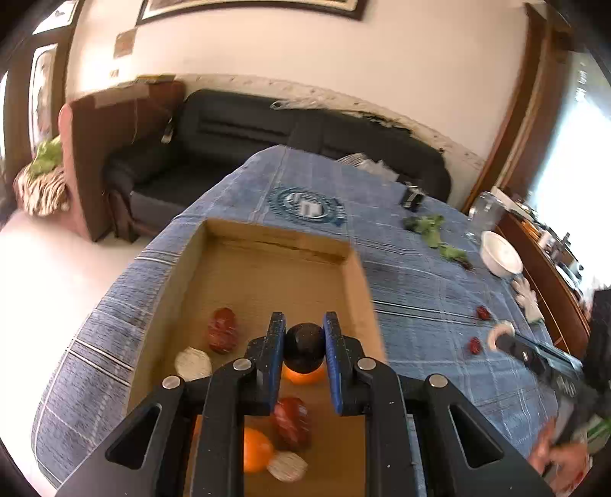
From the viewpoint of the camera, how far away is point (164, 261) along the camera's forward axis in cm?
24.8

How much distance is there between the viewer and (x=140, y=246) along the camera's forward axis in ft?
3.874

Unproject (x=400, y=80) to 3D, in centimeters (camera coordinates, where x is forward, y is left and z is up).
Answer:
(111.4, -62.3, 115.7)

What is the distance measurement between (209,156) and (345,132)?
832 millimetres

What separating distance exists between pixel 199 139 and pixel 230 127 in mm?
217

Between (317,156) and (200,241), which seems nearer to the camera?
(200,241)

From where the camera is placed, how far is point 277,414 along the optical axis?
0.147 m

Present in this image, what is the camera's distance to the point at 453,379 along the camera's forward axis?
228 mm

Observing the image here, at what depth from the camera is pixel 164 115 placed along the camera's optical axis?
1.138 m

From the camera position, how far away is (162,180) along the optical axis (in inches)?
41.69

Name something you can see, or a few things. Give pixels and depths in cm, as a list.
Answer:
- open cardboard box [264,244]: 30.6 cm
- dark sofa [229,138]: 125.6 cm
- dark round fruit [305,345]: 9.7 cm

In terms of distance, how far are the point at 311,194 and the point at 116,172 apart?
3.855ft

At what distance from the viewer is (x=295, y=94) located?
1298mm

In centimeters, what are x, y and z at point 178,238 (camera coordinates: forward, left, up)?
(28.3, 17.0, 2.6)

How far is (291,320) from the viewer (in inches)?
9.61

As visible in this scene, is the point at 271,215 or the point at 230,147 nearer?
the point at 271,215

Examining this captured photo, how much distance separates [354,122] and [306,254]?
1.238 m

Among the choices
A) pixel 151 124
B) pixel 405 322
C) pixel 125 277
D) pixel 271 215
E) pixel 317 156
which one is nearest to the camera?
pixel 125 277
